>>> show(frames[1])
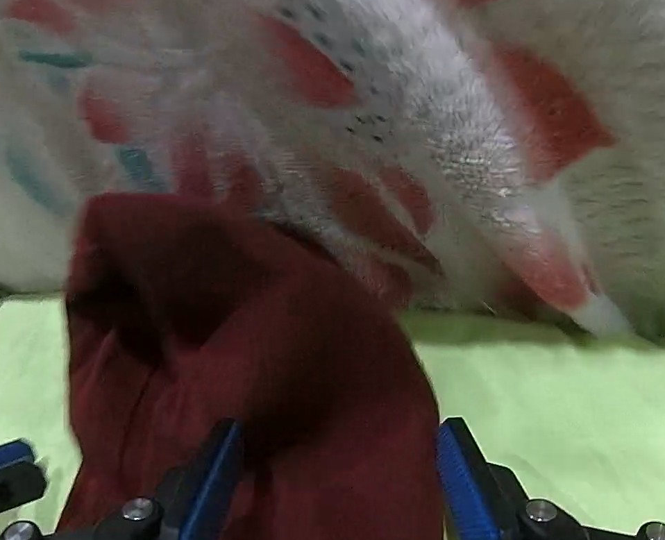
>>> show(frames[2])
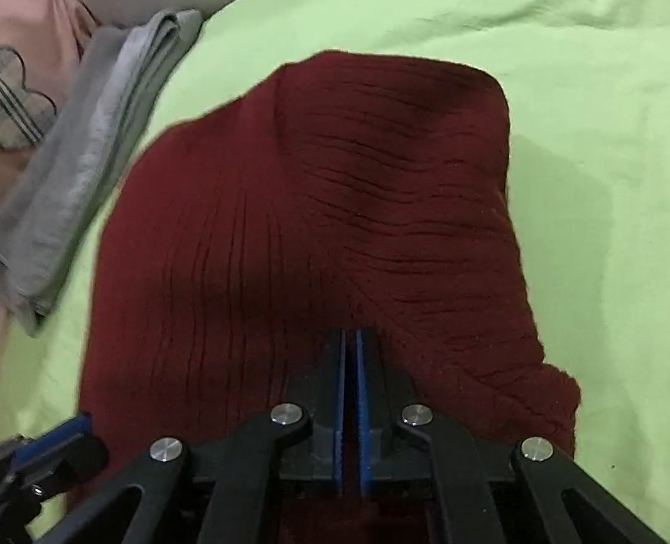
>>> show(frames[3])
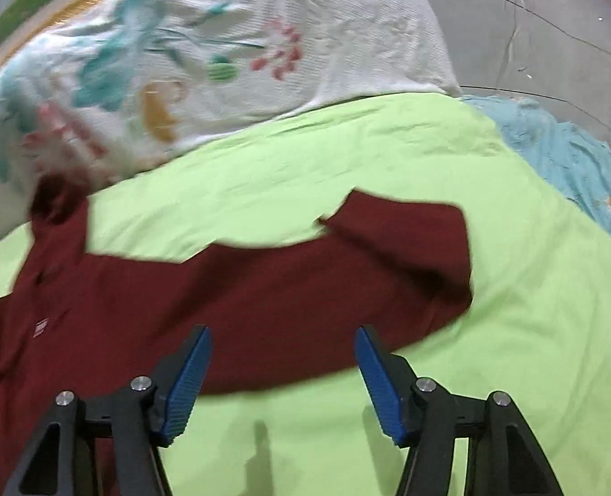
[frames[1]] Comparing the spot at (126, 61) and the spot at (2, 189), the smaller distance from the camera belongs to the spot at (126, 61).
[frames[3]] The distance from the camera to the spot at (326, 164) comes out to 36 centimeters.
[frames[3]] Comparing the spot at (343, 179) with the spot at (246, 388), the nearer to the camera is the spot at (246, 388).
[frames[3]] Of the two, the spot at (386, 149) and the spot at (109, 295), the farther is the spot at (386, 149).
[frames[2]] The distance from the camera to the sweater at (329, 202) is 13 centimeters.
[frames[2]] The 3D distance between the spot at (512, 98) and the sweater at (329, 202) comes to 13 centimeters.
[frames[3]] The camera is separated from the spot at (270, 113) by 48 centimeters.
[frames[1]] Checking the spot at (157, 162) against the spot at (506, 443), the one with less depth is the spot at (506, 443).
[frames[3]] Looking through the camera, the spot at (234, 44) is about 40 centimeters away.
